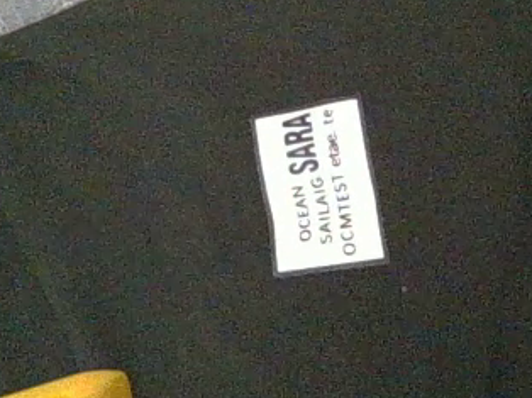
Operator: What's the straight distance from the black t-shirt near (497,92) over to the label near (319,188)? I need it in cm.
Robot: Around 5.7 centimetres
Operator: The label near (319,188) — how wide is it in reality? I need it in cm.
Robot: Around 3.4 centimetres
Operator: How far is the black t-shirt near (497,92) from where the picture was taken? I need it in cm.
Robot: Around 17.7 centimetres
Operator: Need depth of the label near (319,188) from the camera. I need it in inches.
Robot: Around 7.6 inches
